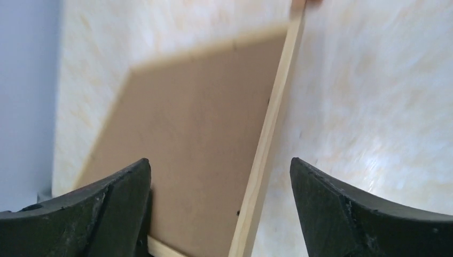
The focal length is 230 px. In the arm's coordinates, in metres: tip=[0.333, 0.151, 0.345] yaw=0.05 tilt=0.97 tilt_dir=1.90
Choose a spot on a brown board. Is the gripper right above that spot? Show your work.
Brown board: at (186, 120)
Spot straight below the gripper: (286, 148)
Gap right in the picture: about -0.149 m
Gap up in the picture: about 0.048 m
Picture right, in the arm's axes = (cos(yaw), sin(yaw)) = (cos(0.05), sin(0.05)) = (0.999, 0.050)
Picture up, in the arm's axes = (-sin(yaw), cos(yaw)) = (-0.050, 0.999)
Move = gap right * picture right + gap up * picture up = -0.149 * (0.999, 0.050) + 0.048 * (-0.050, 0.999) = (-0.151, 0.041) m
New position = tip + move = (0.333, 0.151) + (-0.151, 0.041) = (0.182, 0.192) m
Distance to move = sqrt((-0.151)^2 + 0.041^2) = 0.156 m
Lined up (within 0.02 m)? 0.156 >= 0.02, so no
